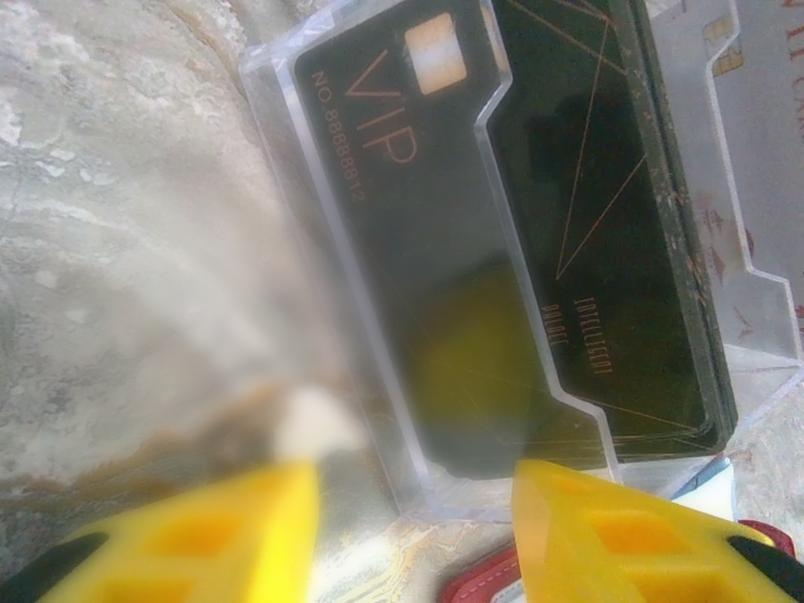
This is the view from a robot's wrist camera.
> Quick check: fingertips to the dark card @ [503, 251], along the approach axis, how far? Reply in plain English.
About 1.2 cm, forward only.
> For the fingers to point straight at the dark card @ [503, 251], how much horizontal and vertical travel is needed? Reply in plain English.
I'd say 1.5 cm to the right and 4.3 cm up.
